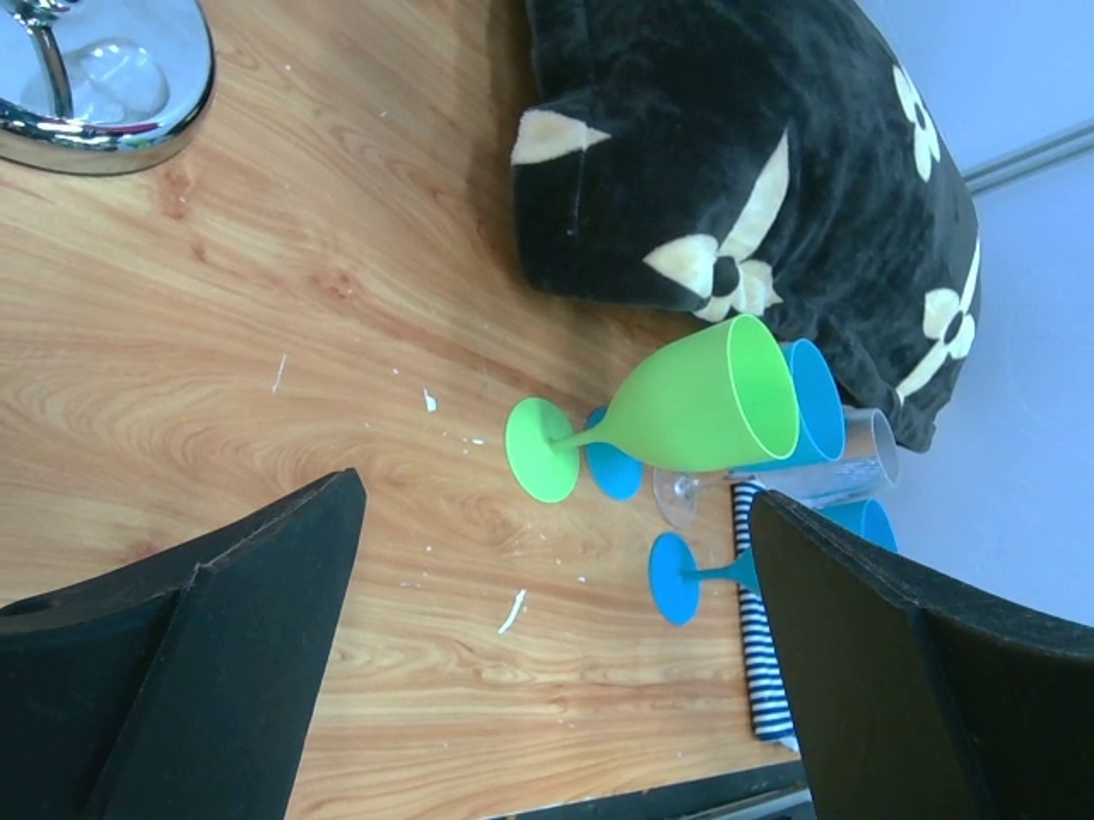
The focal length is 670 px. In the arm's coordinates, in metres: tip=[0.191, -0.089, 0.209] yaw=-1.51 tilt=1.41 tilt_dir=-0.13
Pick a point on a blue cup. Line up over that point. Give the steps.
Blue cup: pixel (864, 516)
Spot straight below the gripper: (185, 595)
Error right in the picture: about 0.362 m
Error up in the picture: about 0.092 m
Picture right, in the arm's axes = (cos(yaw), sin(yaw)) = (cos(-1.51), sin(-1.51)) = (0.061, -0.998)
Picture up, in the arm's axes = (-sin(yaw), cos(yaw)) = (0.998, 0.061)
Move = error right * picture right + error up * picture up = 0.362 * (0.061, -0.998) + 0.092 * (0.998, 0.061) = (0.114, -0.356) m
Goal = tip + move = (0.191, -0.089) + (0.114, -0.356) = (0.305, -0.445) m
Length of the move = sqrt(0.114^2 + (-0.356)^2) = 0.374 m
Lined up already (within 0.02 m)? 0.374 >= 0.02, so no
